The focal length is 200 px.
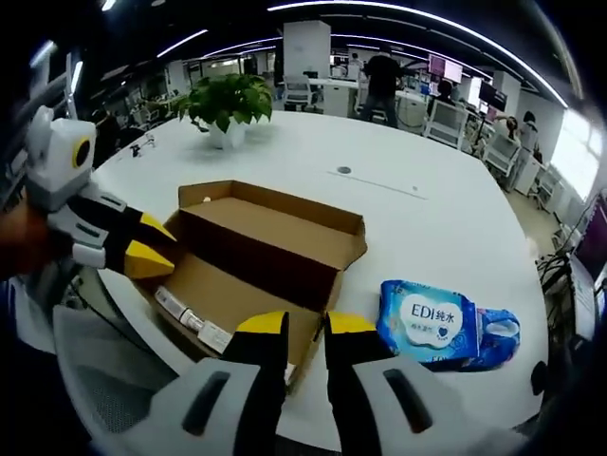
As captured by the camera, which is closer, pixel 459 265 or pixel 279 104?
pixel 459 265

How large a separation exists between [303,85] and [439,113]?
215.6 cm

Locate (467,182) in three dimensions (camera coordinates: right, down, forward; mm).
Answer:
(605, -155, 548)

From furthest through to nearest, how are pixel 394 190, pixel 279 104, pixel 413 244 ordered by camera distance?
pixel 279 104
pixel 394 190
pixel 413 244

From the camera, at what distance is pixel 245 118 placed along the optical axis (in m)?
0.60

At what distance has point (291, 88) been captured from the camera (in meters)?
2.84

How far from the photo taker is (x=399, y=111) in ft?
7.75

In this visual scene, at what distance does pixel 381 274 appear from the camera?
0.32m

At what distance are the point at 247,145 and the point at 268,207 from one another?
40.9 centimetres

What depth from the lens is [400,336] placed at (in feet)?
0.69

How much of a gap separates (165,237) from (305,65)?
589.8cm

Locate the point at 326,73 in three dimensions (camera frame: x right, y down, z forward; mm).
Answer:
(606, -4056, 4233)

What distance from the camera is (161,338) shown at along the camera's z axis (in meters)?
0.22

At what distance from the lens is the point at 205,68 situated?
14.138ft

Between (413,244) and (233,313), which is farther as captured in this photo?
(413,244)

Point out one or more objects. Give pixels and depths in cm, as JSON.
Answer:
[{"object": "white worktop", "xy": [285, 152], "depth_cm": 64.0}, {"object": "table", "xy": [446, 218], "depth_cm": 41.1}, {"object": "blue wipes pack", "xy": [446, 323], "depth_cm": 20.5}, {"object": "shoe box", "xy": [256, 252], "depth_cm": 27.5}]

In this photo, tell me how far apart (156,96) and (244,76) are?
6636 mm

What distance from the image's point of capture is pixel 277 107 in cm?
359.6
